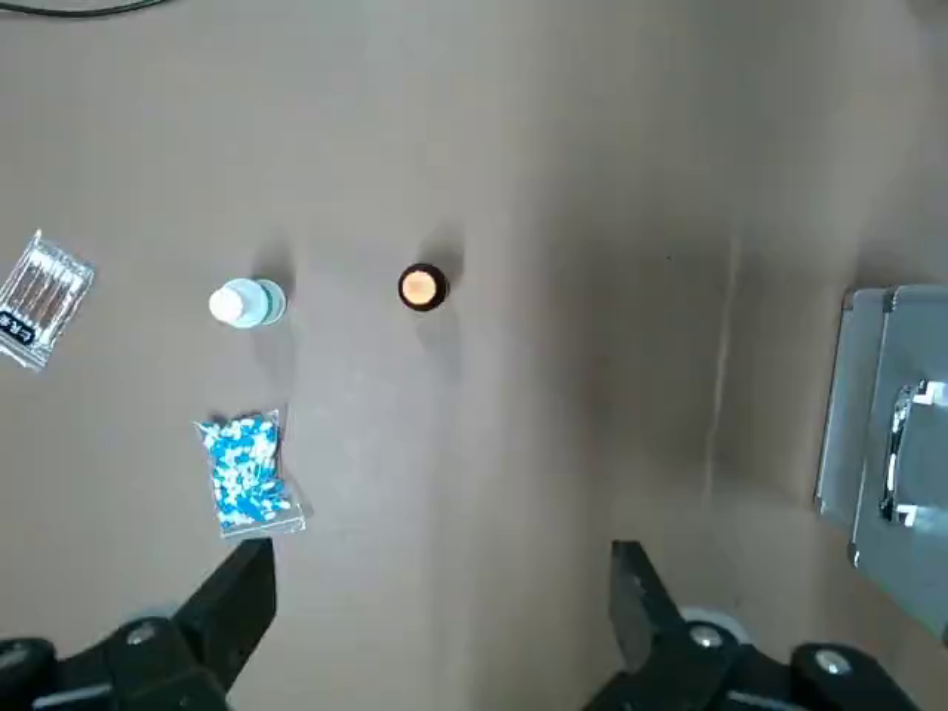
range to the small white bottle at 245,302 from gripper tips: 0.418m.
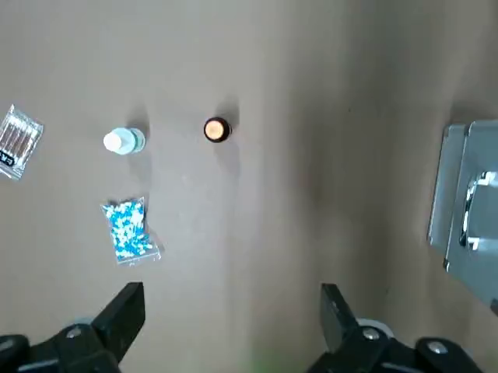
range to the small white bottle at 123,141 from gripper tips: 0.428m.
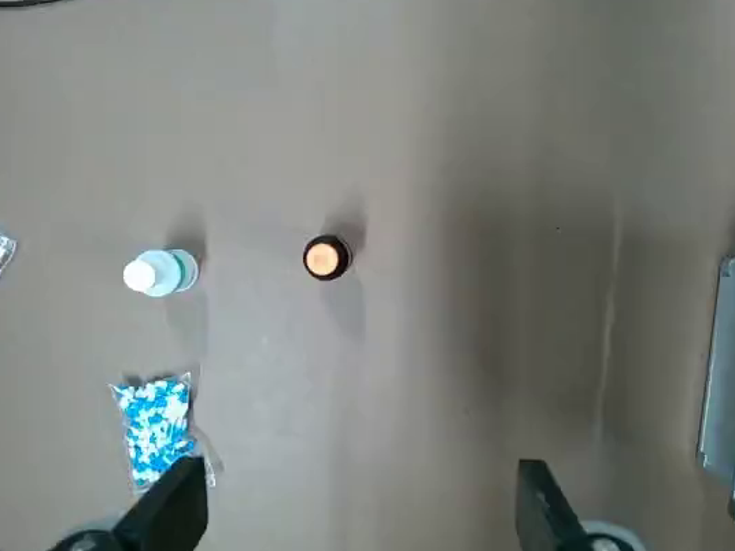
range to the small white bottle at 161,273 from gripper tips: 0.414m.
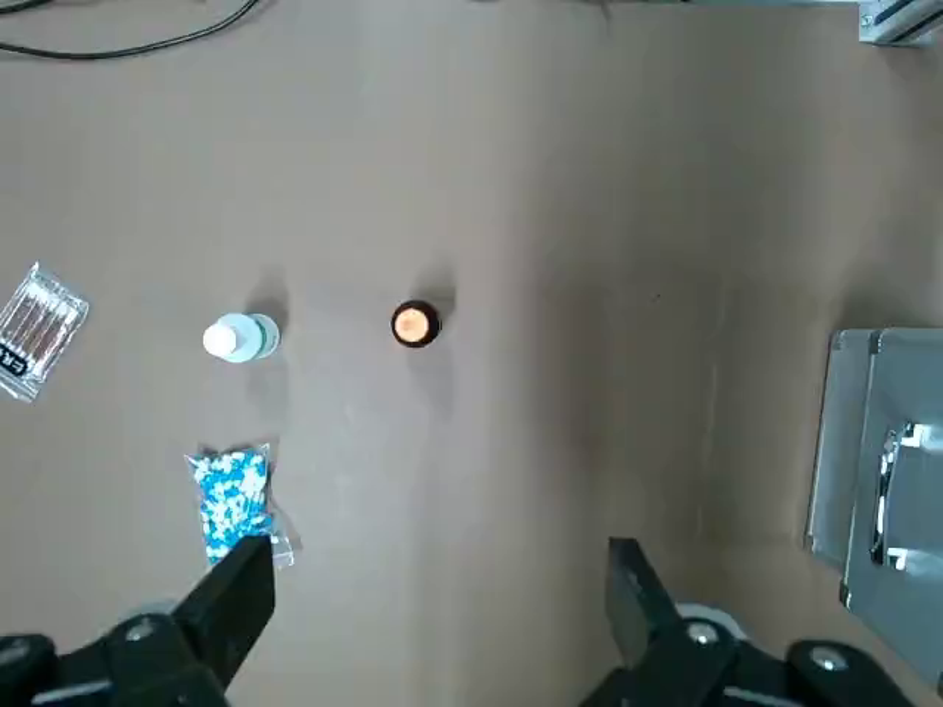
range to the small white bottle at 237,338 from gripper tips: 0.415m.
